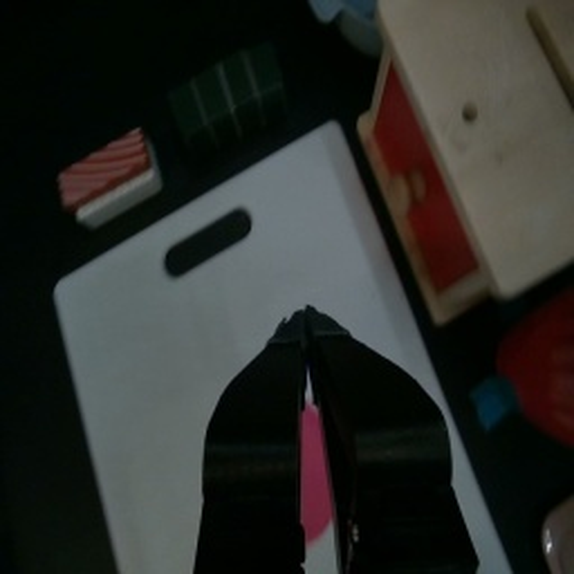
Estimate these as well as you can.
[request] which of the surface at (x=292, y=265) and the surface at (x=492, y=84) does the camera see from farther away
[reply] The surface at (x=292, y=265), I'd say.
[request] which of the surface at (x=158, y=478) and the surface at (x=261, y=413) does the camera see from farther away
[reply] The surface at (x=158, y=478), I'd say.
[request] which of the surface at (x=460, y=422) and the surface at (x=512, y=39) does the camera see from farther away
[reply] The surface at (x=460, y=422), I'd say.
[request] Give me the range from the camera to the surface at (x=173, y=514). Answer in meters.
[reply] I'd estimate 0.276 m.
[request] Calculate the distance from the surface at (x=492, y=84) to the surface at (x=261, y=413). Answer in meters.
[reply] Straight line: 0.194 m.
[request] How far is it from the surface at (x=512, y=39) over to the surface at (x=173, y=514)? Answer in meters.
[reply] About 0.332 m, straight-line.
